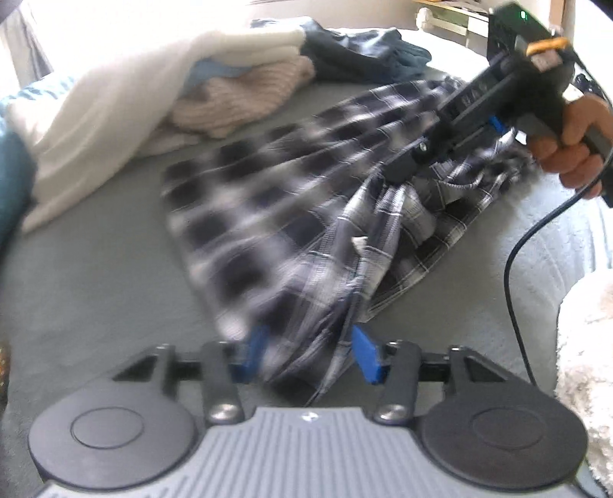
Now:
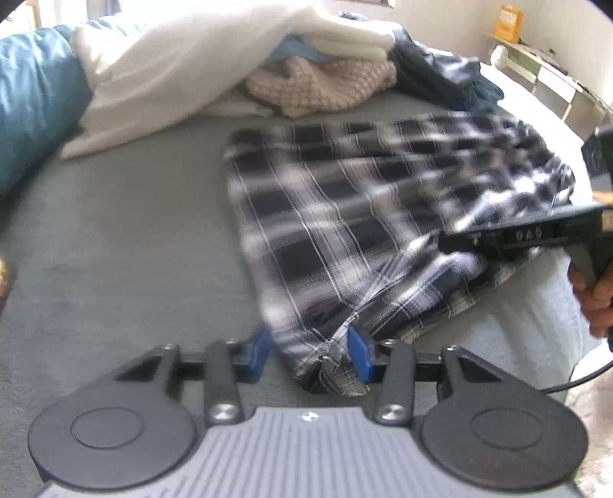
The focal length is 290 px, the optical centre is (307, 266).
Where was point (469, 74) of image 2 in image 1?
[388, 45]
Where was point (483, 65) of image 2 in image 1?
[405, 32]
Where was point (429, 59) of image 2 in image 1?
[344, 42]
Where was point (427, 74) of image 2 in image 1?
[344, 57]
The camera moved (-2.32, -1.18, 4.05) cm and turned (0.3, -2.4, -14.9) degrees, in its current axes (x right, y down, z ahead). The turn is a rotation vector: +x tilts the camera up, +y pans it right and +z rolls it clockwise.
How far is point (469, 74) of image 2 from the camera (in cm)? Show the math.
Match in image 1: (388, 45)
Lens distortion: too large to triangulate
Depth ≈ 39.1 cm
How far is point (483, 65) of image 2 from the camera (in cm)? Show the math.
Match in image 1: (405, 32)
Lens distortion: too large to triangulate
Depth ≈ 80.8 cm
